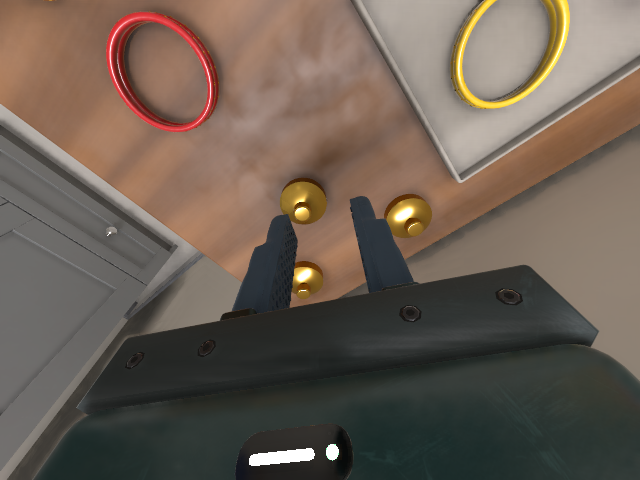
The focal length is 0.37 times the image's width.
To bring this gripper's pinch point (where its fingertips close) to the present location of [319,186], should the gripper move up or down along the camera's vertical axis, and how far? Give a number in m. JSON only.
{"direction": "up", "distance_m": 0.034}

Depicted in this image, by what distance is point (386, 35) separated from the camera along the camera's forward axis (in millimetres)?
165

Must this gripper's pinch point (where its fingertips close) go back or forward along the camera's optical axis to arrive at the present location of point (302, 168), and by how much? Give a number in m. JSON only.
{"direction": "forward", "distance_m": 0.064}

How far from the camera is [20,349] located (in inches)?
24.85

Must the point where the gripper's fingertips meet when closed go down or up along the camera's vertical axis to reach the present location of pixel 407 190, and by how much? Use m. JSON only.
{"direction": "up", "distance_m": 0.033}

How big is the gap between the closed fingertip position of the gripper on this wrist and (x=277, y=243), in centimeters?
3.8

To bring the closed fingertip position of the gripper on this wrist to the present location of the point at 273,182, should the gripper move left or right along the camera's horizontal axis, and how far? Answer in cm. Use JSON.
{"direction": "left", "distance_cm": 4.2}

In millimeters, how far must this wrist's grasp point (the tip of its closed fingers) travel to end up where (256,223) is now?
112

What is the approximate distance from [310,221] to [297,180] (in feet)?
0.125

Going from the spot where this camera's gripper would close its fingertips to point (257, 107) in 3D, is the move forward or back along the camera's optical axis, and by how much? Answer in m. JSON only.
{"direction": "forward", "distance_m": 0.039}

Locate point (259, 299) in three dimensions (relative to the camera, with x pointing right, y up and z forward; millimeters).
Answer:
(-22, -22, 93)

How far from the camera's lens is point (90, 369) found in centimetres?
111.3

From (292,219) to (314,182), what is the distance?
38 millimetres

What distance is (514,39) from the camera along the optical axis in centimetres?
16.7

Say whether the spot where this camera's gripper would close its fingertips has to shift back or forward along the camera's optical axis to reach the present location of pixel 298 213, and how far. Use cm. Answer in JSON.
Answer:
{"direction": "forward", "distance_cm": 5.5}

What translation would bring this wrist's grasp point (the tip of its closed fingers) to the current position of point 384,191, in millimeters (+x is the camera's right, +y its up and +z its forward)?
(56, 32, 76)

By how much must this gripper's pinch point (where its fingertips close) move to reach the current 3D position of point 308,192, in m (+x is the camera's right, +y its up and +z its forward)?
(-0.011, 0.028, 0.061)

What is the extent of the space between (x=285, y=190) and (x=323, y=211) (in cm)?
3.8

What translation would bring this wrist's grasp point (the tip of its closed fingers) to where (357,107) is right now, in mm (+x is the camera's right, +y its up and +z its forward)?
(27, 88, 39)

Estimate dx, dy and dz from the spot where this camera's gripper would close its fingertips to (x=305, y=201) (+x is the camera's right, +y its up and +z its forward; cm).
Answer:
(-1.4, 2.1, 6.4)
